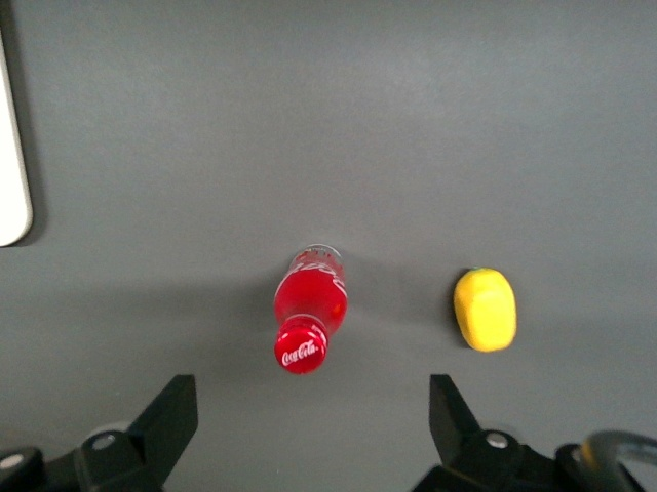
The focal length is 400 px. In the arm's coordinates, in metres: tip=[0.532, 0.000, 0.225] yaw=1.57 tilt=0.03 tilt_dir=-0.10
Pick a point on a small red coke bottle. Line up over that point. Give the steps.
Small red coke bottle: at (311, 292)
Spot straight below the gripper: (315, 329)
Error right in the image ≈ -0.005 m
Error up in the image ≈ 0.007 m
Image right, in the arm's axes = (cos(yaw), sin(yaw)) = (cos(1.57), sin(1.57)) = (0.001, 1.000)
Image up, in the arm's axes = (-sin(yaw), cos(yaw)) = (-1.000, 0.001)
Move = error right × image right + error up × image up = -0.005 × (0.001, 1.000) + 0.007 × (-1.000, 0.001) = (-0.007, -0.005) m
New position = tip + move = (0.532, 0.000) + (-0.007, -0.005) = (0.525, -0.005) m
Distance to move = √((-0.007)² + (-0.005)²) = 0.009 m
Lined up before moving (within 0.02 m)? 0.009 < 0.02, so yes
